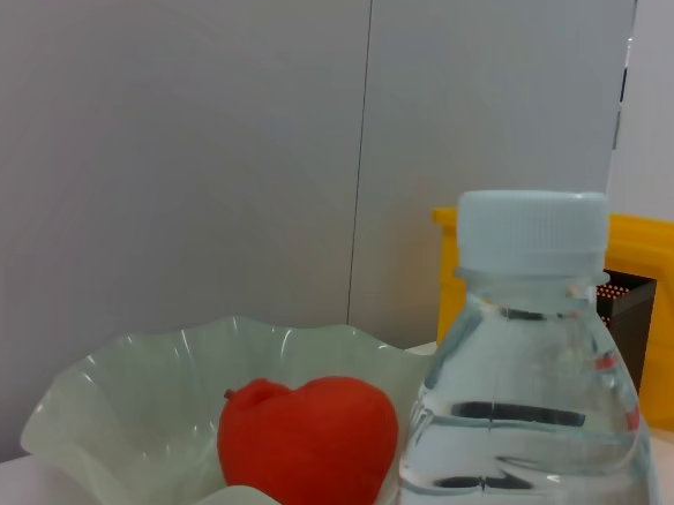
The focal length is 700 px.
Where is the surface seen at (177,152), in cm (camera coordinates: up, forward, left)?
(6.5, 45.5, 10.3)

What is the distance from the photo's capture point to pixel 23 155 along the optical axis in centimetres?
39.3

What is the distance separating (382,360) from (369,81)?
23.9 cm

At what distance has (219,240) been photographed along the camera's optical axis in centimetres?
49.0

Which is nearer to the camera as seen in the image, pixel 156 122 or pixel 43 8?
pixel 43 8

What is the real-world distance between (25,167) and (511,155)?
0.462 metres

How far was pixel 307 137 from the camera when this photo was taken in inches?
20.58

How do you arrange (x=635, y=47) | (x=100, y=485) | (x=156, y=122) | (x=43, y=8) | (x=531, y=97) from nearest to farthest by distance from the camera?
(x=100, y=485) < (x=43, y=8) < (x=156, y=122) < (x=531, y=97) < (x=635, y=47)

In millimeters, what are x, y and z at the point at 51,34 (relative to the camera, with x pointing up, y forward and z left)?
(121, 390, 157)

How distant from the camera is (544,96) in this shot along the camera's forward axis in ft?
2.342

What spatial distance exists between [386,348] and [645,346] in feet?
0.489

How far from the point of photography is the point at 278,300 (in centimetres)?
53.6

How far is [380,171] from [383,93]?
62mm

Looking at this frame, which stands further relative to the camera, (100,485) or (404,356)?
(404,356)

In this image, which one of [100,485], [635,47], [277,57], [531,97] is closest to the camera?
[100,485]

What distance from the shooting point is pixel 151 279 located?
1.511 feet

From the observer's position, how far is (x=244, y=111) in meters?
0.482

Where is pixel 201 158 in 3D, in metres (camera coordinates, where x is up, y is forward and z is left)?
(0.063, 0.468, 0.090)

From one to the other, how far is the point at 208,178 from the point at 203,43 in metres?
0.087

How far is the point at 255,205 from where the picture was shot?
0.504 metres

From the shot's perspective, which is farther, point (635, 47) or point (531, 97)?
point (635, 47)

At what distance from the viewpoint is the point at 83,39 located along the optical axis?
0.402 meters

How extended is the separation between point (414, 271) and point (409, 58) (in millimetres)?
187
